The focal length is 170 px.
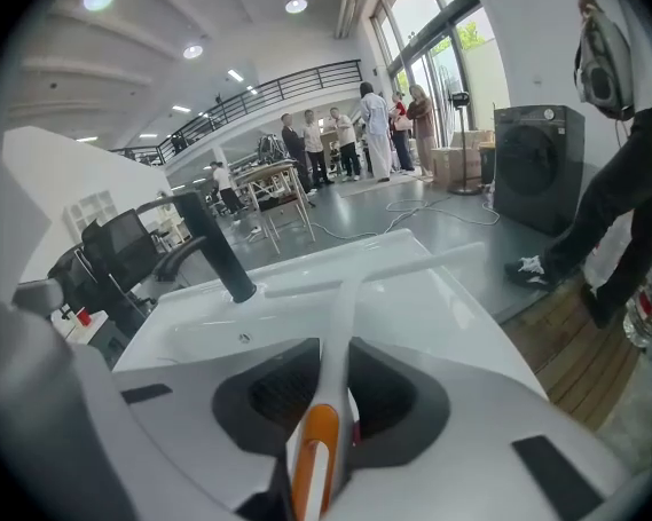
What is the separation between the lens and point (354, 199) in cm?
228.9

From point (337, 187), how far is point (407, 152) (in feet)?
5.01

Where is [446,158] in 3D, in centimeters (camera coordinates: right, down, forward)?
(146.4, -125.0, 164.4)

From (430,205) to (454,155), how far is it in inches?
34.05

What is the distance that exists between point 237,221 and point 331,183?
7.537ft

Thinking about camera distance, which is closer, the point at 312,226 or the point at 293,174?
the point at 293,174

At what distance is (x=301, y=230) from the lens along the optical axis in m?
1.85

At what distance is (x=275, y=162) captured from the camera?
5.710ft

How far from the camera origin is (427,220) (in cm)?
129.3

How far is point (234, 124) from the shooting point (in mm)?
4030

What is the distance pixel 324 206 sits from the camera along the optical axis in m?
2.41

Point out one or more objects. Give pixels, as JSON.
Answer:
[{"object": "long white blade", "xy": [424, 265]}, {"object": "squeegee", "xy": [342, 312]}, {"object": "white sink", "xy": [258, 307]}]

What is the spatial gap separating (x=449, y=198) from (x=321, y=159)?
10.039 ft

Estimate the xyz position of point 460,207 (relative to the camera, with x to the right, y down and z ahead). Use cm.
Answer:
(124.1, -48.4, 130.6)

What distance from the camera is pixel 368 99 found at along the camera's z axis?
1.95 metres

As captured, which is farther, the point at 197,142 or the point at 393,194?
the point at 197,142

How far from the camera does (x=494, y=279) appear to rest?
2.138 feet

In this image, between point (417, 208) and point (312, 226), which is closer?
point (417, 208)
